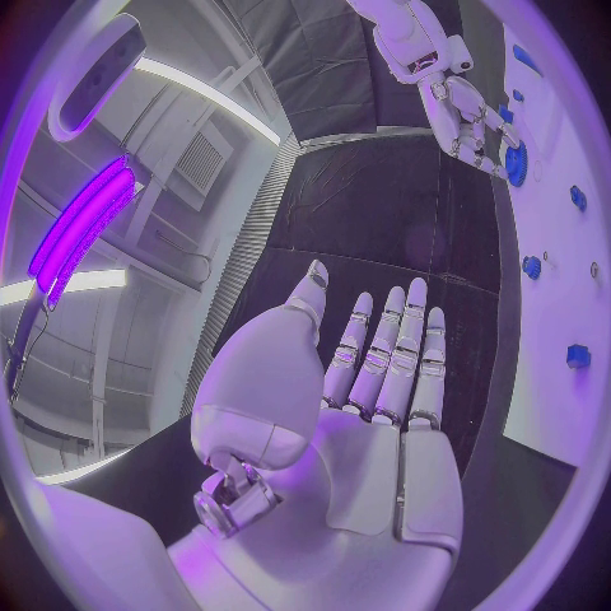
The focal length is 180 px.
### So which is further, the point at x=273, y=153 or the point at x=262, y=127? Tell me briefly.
That would be the point at x=273, y=153.

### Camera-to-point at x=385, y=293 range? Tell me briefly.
Around 2.3 feet.

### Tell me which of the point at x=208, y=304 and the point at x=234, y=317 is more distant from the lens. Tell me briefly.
That would be the point at x=208, y=304.

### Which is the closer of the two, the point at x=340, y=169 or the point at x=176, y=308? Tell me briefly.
The point at x=340, y=169 is closer to the camera.

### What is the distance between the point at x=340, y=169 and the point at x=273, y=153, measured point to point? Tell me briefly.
Close to 4.2 feet.

